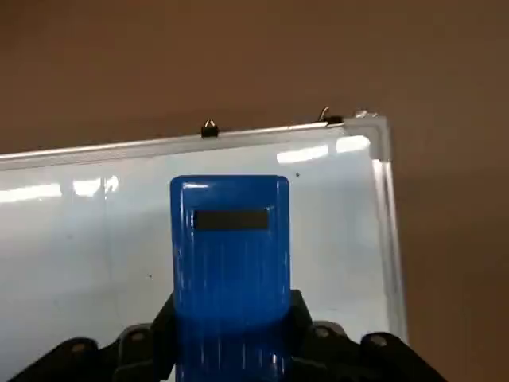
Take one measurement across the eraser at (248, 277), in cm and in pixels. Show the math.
Actual size ≈ 4.8 cm
Opposite edges: (173, 279), (290, 277)
Size in the image = sqrt((290 - 173)^2 + (279 - 277)^2) = 117 px
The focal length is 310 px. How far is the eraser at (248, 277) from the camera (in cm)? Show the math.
Depth = focal length * actual size / size in the image = 310 * 4.8 / 117 = 12.7 cm
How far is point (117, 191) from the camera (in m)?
0.292
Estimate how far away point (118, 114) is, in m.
0.298
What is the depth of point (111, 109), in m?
0.297
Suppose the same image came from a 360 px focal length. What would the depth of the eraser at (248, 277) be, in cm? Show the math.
Depth = focal length * actual size / size in the image = 360 * 4.8 / 117 = 14.8 cm
